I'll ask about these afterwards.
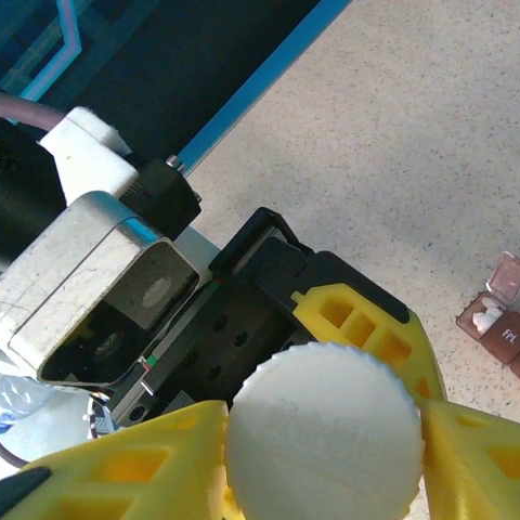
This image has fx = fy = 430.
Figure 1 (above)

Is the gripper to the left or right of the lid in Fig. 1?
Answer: left
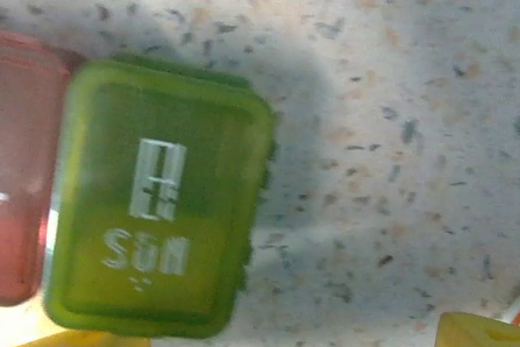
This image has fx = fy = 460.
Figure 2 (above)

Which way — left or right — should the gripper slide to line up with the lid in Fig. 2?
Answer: left
